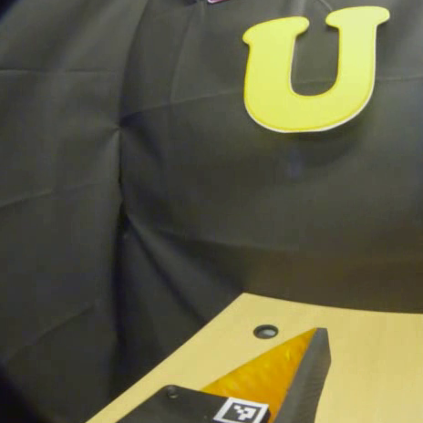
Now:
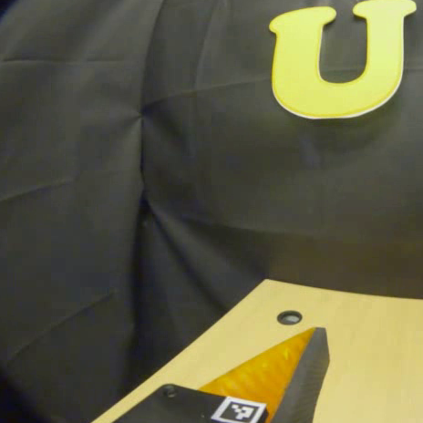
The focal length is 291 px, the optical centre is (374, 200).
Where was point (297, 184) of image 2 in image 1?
[270, 198]
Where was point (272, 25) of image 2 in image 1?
[245, 35]
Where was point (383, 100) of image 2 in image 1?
[354, 113]
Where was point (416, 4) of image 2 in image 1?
[389, 12]
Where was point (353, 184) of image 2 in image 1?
[325, 198]
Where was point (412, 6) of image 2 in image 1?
[385, 15]
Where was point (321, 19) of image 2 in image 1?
[294, 30]
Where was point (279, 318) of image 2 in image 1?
[255, 332]
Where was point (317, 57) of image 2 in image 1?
[289, 69]
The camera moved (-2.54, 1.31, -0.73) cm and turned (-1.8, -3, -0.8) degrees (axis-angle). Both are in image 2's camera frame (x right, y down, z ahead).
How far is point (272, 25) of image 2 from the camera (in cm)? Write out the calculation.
Same point in image 1: (245, 35)
Lens distortion: too large to triangulate
Depth ~ 57.1 cm
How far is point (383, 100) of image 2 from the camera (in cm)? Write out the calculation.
Same point in image 1: (354, 113)
Lens distortion: too large to triangulate
Depth ~ 56.9 cm
